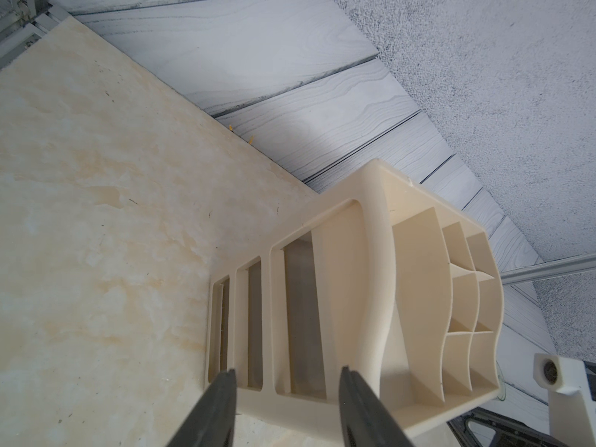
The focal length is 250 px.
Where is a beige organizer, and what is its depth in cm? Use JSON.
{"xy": [368, 286], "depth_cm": 14.5}
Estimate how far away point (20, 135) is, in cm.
29.0
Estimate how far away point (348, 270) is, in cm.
16.4
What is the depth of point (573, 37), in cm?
31.7
